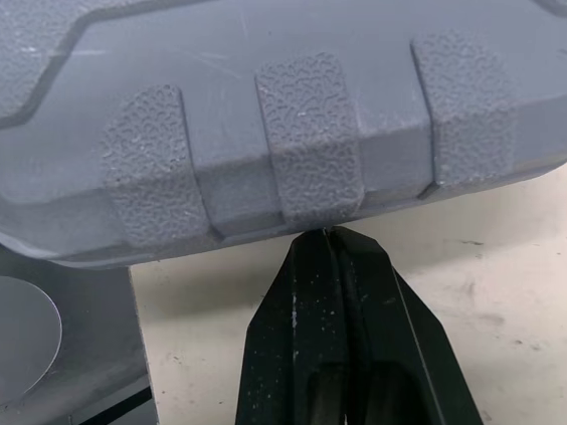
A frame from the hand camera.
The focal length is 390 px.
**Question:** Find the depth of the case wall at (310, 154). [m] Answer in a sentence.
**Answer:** The z-distance from the camera to the case wall at (310, 154) is 0.062 m.

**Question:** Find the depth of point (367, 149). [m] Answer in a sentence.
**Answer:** The z-distance from the camera to point (367, 149) is 0.063 m.

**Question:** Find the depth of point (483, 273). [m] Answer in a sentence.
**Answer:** The z-distance from the camera to point (483, 273) is 0.106 m.

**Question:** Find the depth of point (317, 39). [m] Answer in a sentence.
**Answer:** The z-distance from the camera to point (317, 39) is 0.063 m.

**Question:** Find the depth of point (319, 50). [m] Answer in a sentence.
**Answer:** The z-distance from the camera to point (319, 50) is 0.063 m.

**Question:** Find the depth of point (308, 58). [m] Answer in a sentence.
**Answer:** The z-distance from the camera to point (308, 58) is 0.063 m.

